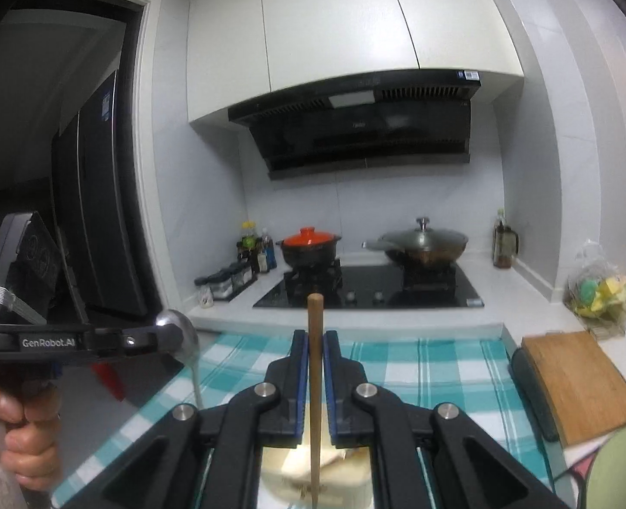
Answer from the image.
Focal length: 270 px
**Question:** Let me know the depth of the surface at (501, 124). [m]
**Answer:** around 0.816 meters

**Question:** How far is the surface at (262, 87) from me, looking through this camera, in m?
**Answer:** around 0.778 meters

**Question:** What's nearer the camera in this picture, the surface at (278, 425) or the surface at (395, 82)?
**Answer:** the surface at (278, 425)

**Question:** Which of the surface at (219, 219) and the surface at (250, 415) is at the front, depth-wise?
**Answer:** the surface at (250, 415)

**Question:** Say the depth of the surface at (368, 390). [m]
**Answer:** around 0.074 meters

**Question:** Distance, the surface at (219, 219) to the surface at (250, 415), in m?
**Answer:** around 1.137 meters

